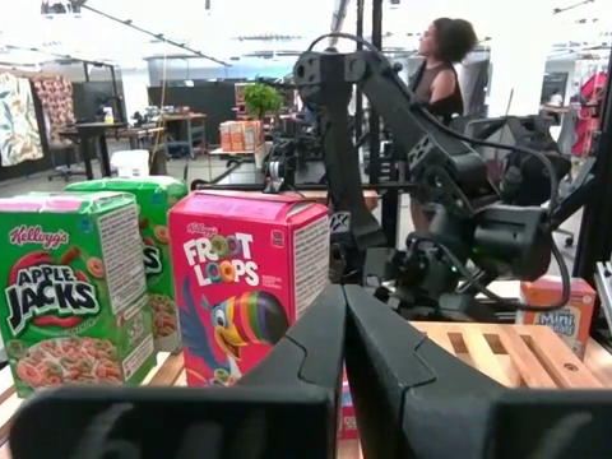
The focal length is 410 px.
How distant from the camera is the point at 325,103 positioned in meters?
0.592

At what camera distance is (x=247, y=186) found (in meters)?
1.775

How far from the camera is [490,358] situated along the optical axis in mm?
286

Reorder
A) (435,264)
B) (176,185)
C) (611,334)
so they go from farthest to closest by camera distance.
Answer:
(611,334), (435,264), (176,185)

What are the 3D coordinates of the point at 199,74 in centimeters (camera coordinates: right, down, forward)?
(-121.3, -176.4, 470.6)

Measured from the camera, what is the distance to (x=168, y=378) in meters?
0.270

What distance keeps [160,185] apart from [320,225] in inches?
5.01

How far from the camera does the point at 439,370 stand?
6.2 centimetres

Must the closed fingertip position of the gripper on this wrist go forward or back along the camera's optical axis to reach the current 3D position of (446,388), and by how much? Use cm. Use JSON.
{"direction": "back", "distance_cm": 5.2}

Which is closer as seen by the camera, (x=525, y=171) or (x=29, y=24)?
(x=525, y=171)

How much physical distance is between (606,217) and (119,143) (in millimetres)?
5411

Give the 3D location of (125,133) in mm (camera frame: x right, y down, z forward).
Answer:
(-2152, -1148, 4923)

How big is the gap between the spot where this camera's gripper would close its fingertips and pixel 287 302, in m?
0.089

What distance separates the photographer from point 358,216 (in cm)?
60.9

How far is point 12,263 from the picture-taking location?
22.5 cm

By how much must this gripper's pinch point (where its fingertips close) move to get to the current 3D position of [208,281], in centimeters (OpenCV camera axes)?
(-6.1, 0.7, 10.4)

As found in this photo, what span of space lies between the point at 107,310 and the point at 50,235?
0.050 metres

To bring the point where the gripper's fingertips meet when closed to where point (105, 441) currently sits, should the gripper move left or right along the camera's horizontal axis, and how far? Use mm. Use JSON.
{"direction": "left", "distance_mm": 28}

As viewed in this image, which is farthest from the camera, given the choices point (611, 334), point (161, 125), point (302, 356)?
point (161, 125)

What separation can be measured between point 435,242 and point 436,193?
2.26 inches

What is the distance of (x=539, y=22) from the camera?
13.095 feet

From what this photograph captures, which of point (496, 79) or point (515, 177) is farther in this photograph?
point (496, 79)

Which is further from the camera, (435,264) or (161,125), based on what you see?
(161,125)

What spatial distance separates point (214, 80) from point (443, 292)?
478.9 centimetres

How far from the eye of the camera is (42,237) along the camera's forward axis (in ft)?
0.723

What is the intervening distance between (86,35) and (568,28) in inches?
197.97

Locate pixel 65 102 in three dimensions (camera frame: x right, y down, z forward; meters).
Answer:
(-2.868, -1.513, 4.912)
